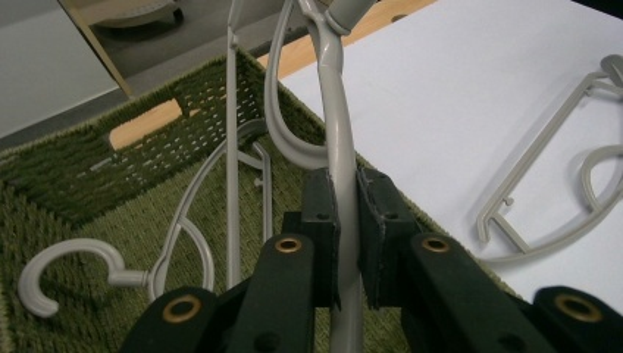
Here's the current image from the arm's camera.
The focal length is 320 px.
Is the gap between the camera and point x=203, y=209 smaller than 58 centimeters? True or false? True
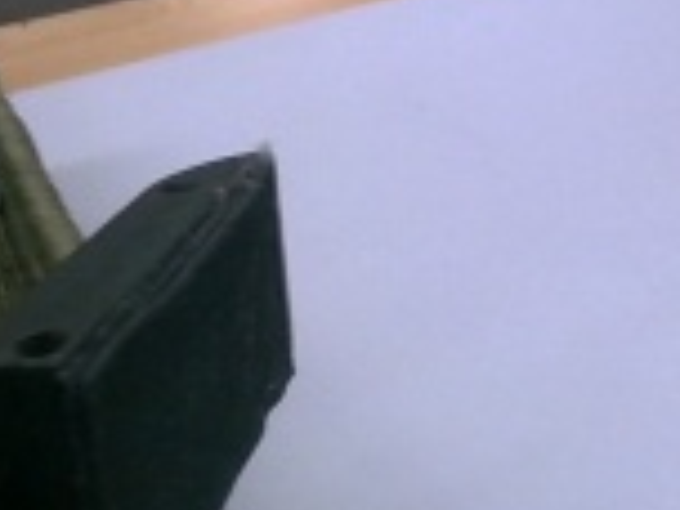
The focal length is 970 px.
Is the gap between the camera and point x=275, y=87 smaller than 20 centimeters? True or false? False
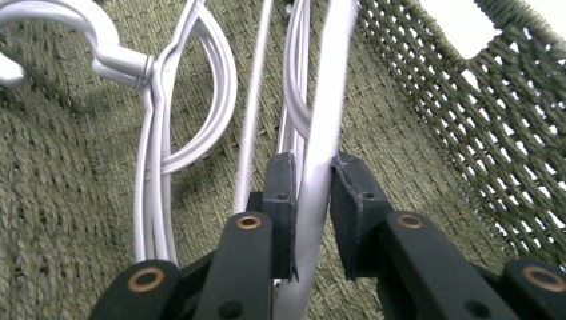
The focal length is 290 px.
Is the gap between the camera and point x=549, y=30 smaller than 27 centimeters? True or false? True
